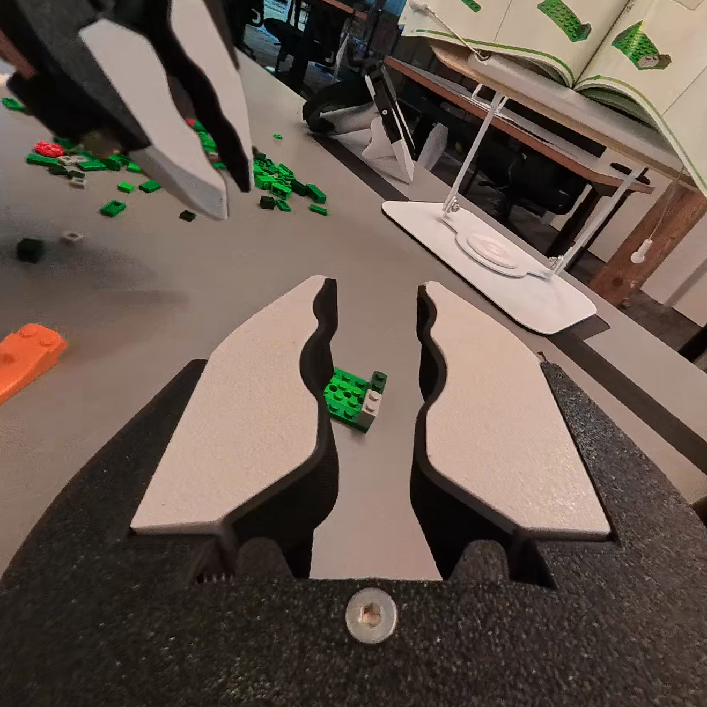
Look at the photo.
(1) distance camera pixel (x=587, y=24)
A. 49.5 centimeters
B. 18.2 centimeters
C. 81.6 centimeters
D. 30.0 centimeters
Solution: D
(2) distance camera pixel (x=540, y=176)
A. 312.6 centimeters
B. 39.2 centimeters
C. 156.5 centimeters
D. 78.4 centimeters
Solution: C
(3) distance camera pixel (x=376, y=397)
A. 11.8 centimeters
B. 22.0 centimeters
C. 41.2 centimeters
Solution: B
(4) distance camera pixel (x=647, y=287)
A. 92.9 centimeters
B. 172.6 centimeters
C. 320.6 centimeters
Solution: C
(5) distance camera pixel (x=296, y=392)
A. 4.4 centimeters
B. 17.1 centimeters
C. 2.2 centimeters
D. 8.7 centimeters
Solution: D
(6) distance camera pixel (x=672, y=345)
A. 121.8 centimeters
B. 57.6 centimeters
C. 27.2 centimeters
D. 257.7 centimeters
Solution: D
